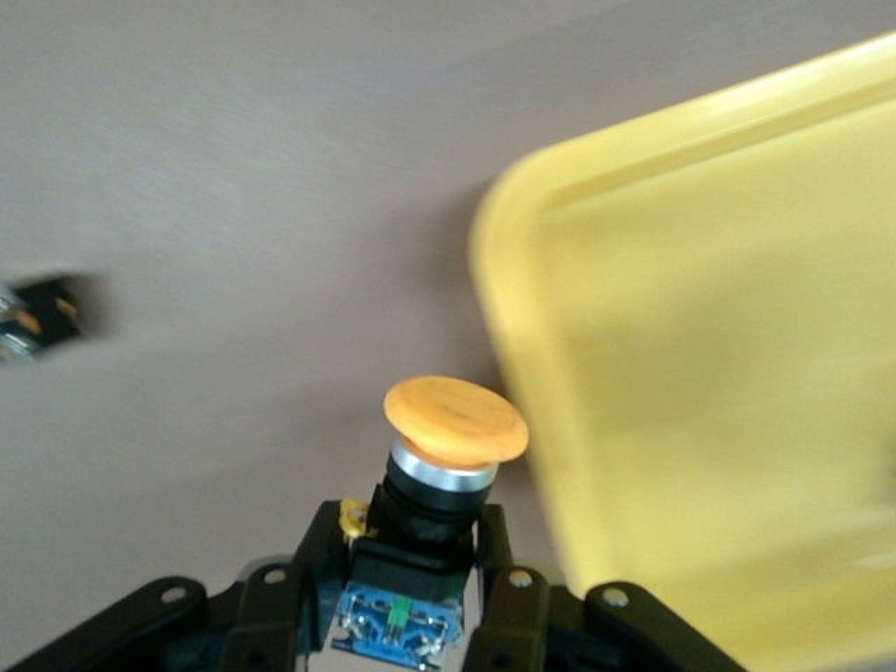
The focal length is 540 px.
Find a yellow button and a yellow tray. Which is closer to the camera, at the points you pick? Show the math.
Yellow button: at (455, 423), depth ≈ 13.2 cm
Yellow tray: at (686, 262), depth ≈ 22.7 cm
Depths: 13.2 < 22.7
Closer to the camera: yellow button
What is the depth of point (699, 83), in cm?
20.8
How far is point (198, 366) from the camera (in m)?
0.236
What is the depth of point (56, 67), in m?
0.203
